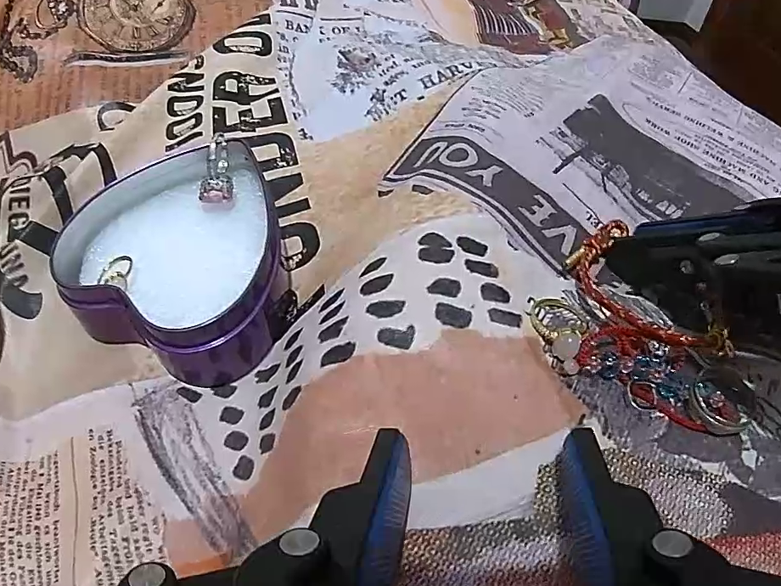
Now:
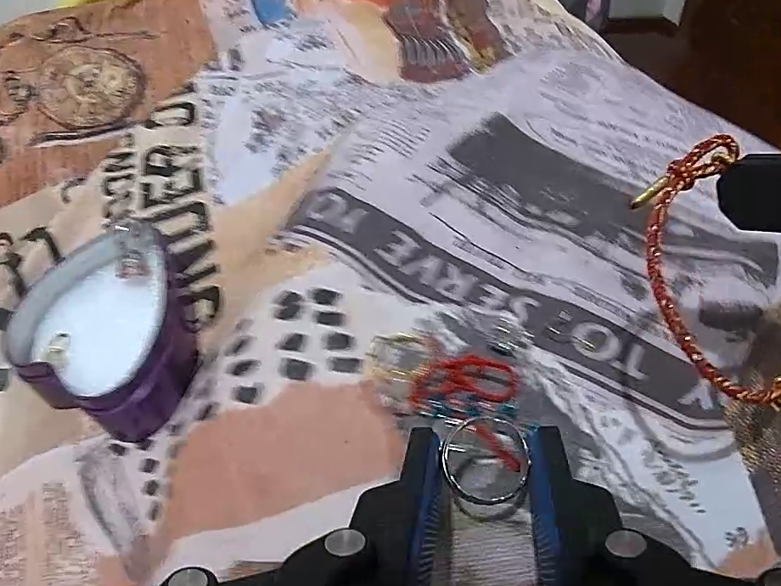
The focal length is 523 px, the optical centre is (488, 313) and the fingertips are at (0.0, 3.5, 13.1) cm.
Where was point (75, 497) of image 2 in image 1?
[132, 447]
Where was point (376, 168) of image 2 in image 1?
[502, 125]
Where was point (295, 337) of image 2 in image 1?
[446, 282]
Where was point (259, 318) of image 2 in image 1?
[400, 258]
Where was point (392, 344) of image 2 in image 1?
[544, 307]
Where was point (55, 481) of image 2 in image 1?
[104, 428]
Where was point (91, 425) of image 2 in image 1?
[148, 365]
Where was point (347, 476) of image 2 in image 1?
[524, 433]
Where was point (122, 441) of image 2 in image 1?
[194, 385]
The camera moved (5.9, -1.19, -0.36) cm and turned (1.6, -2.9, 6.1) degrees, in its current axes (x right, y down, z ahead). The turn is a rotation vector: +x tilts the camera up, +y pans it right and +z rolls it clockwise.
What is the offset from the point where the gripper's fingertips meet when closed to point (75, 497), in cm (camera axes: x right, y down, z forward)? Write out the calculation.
Same point in image 1: (132, 447)
Lens distortion: too large to triangulate
Depth by eye ≈ 15.4 cm
Right of the camera ≈ -16.9 cm
Down from the camera ≈ 7.5 cm
From the fingertips = (right, down, depth) − fingertips = (-16.9, 7.5, 15.4) − (0.0, 3.5, 13.1) = (-16.9, 4.0, 2.3) cm
Between the fingers? no
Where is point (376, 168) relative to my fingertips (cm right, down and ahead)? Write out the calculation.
Same point in image 1: (502, 125)
Lens distortion: small
Corrected for the turn = (502, 125) rotated by (-1.6, 2.9, -6.1) degrees = (509, 139)
Shift in x = 509 − 376 = 133 px
Pixels from centre = 509 − 488 = 21 px
Depth = (focal length × move right − pixels from centre × move ahead) ÷ shift = (523 × 5.9 − 21 × (-0.36)) ÷ 133 = (3085.7 − (-7.56)) ÷ 133 = 3093.26 ÷ 133 = 23.3 cm
Right of the camera ≈ -5.2 cm
Down from the camera ≈ -6.7 cm
From the fingertips = (right, down, depth) − fingertips = (-5.2, -6.7, 23.3) − (0.0, 3.5, 13.1) = (-5.2, -10.2, 10.2) cm
Between the fingers? no
